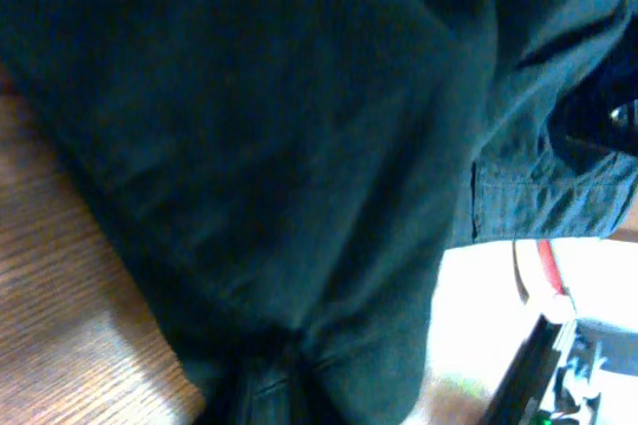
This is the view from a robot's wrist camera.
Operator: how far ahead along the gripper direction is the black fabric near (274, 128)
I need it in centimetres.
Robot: I'd say 5.0cm.
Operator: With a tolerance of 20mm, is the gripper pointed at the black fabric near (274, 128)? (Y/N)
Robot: N
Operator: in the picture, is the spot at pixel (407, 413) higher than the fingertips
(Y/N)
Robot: N.
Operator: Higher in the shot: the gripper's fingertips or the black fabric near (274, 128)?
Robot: In the shot, the black fabric near (274, 128) appears higher than the gripper's fingertips.
